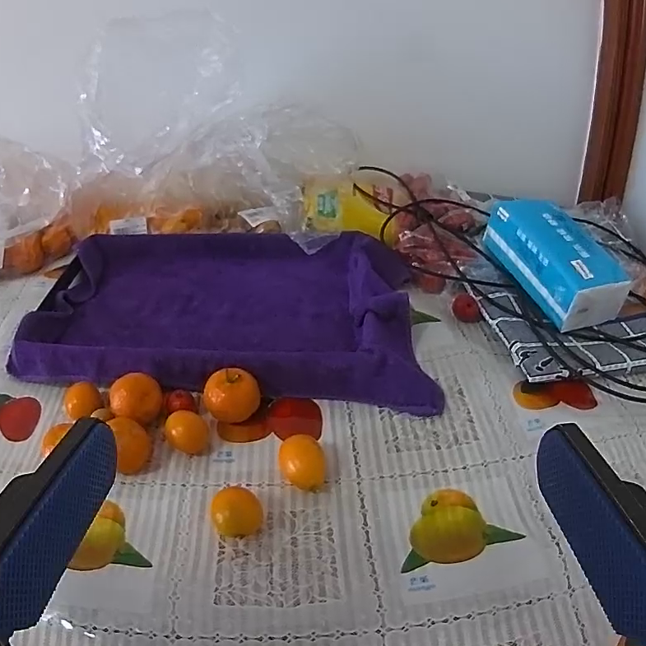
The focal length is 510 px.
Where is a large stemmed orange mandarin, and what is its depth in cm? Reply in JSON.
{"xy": [232, 394], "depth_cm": 36.9}
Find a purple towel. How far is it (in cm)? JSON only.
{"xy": [173, 309], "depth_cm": 50.3}
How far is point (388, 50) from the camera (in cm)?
60.4
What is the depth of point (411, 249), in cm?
54.9
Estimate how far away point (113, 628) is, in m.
0.23
